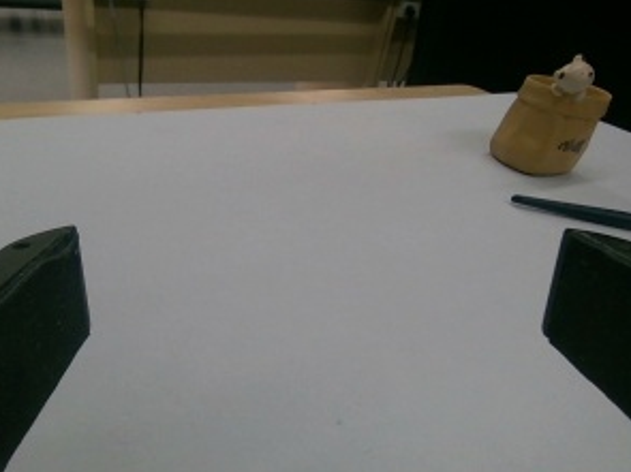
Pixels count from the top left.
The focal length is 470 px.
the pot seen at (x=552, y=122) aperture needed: 74 mm
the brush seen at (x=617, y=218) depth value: 363 mm
